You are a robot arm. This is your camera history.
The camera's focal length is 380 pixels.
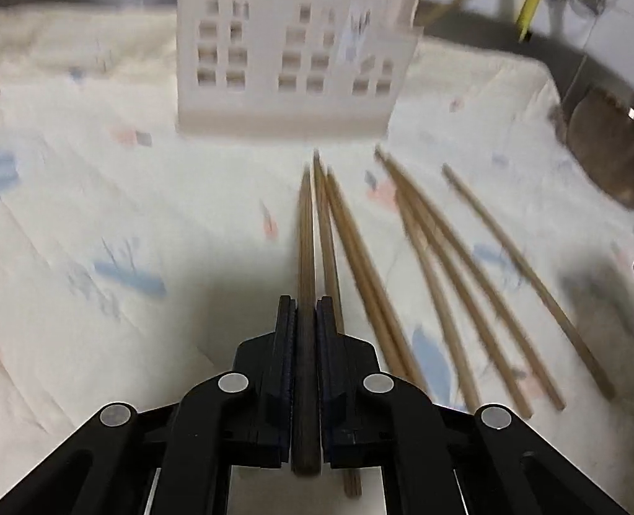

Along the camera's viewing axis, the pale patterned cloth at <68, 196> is 22.1cm out.
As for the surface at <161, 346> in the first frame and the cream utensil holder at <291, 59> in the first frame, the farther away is the cream utensil holder at <291, 59> in the first frame.
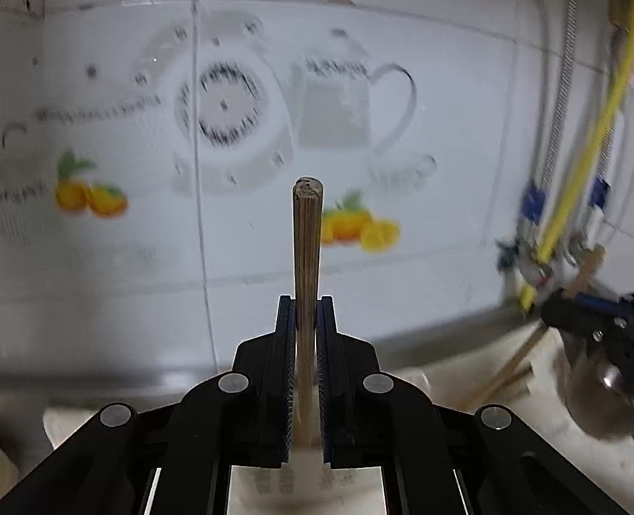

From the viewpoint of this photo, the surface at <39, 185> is 24.9cm away.
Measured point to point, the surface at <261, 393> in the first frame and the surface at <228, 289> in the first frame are 13.6cm apart.
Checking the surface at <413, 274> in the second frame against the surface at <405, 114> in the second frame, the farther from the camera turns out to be the surface at <413, 274> in the second frame.
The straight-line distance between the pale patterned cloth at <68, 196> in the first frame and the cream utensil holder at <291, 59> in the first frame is 18.8cm.
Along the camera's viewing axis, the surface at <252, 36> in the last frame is 25.3cm out.
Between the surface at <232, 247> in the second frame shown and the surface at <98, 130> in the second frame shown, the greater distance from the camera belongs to the surface at <232, 247> in the second frame shown.
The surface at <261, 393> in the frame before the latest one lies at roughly 8.0cm from the camera.
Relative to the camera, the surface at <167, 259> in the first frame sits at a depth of 21.3cm.
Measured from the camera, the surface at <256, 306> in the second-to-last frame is 20.8cm away.
